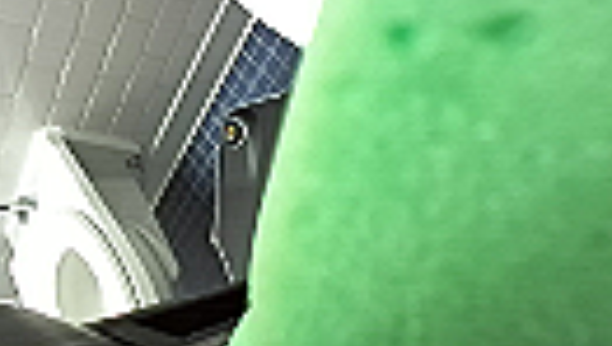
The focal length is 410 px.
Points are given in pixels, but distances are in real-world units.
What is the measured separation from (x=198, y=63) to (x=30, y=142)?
1.504 ft

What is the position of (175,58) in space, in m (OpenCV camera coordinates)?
(-0.337, -0.294, 1.042)

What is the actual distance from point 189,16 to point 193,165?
444 millimetres

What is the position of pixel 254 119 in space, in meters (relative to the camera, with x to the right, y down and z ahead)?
(-0.093, -0.096, 0.729)

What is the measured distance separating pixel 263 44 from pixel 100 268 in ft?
2.25

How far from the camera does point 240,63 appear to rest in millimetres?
1147

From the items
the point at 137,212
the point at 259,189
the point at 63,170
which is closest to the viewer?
the point at 259,189

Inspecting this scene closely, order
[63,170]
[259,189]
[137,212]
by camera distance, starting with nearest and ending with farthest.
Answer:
[259,189]
[63,170]
[137,212]

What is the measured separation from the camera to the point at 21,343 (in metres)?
0.21

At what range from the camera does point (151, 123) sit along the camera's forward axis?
3.711 ft

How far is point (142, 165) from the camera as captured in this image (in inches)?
46.90

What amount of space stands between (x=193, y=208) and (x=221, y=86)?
38.1 cm

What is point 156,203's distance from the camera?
1.35 m

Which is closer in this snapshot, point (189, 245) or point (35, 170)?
point (35, 170)

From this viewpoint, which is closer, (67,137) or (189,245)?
(67,137)

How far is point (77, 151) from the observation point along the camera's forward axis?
1005mm

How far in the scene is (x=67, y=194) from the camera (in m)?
0.88

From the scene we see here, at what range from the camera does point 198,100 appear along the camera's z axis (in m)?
1.18

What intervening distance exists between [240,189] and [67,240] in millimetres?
431

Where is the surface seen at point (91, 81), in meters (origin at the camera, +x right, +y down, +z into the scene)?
(-0.506, -0.215, 0.935)

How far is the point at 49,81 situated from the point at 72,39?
0.364 feet

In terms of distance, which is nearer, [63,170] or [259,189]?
[259,189]

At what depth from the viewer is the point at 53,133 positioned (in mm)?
940
